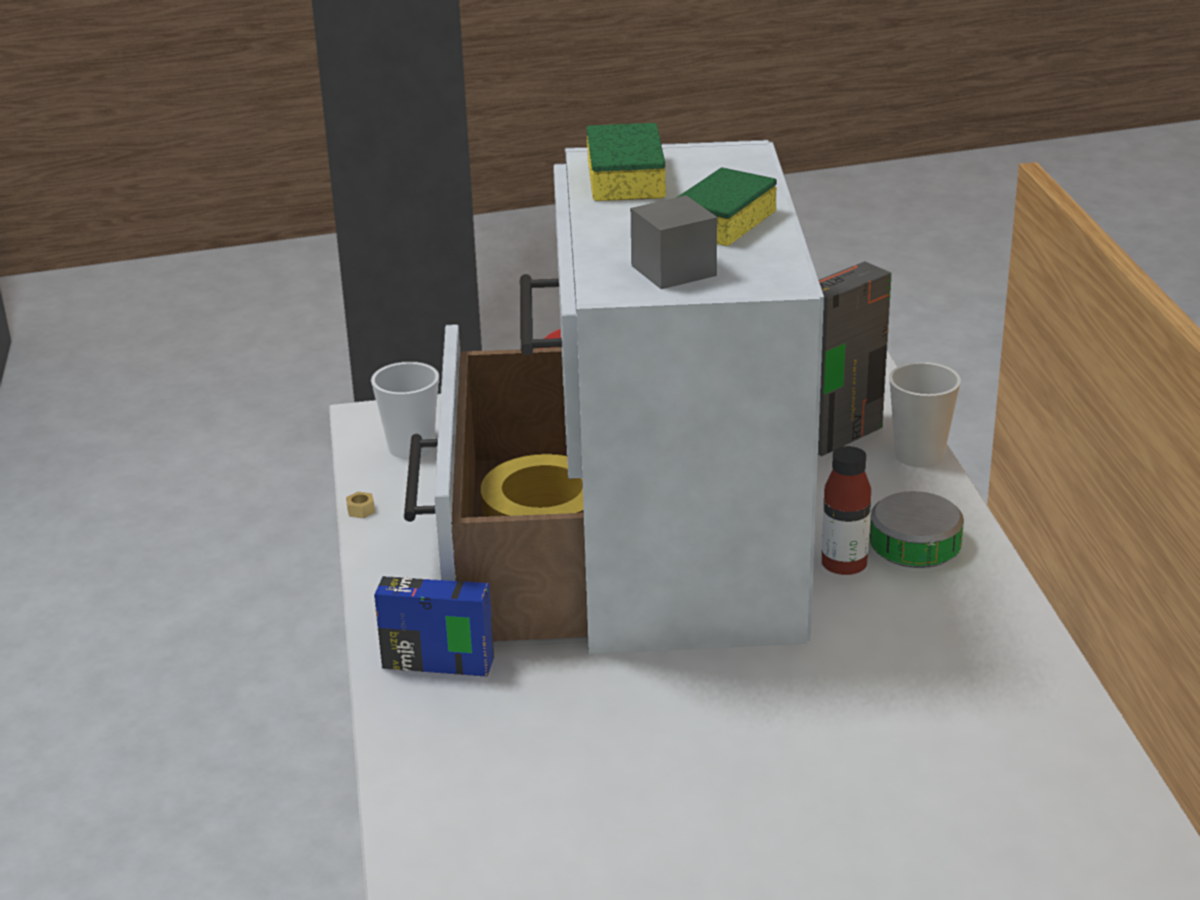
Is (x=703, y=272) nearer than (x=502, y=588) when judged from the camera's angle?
Yes

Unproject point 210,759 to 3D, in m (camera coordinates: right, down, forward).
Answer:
(-0.592, 0.471, 2.837)

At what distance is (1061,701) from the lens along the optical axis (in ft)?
5.027

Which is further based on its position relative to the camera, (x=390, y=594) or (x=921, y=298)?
(x=921, y=298)

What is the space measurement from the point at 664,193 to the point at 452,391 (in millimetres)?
263

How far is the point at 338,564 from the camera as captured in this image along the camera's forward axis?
3.288 m

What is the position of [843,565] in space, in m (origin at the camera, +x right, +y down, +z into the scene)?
(0.221, 0.105, 1.693)

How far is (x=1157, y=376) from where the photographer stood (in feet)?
5.609

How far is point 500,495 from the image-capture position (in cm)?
172.0

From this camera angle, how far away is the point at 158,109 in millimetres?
4276

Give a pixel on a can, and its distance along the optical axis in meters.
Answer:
(916, 529), 1.696 meters

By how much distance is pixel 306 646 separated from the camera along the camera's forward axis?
3080 millimetres

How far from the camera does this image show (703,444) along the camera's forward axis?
4.935 feet

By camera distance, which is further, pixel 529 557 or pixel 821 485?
pixel 821 485

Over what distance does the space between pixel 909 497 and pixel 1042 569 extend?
38.1 centimetres

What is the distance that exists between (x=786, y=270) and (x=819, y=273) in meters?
2.814

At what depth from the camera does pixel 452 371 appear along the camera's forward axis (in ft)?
5.643

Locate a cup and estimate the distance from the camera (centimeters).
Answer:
(406, 404), 185.6 centimeters

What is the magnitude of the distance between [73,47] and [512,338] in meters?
1.190
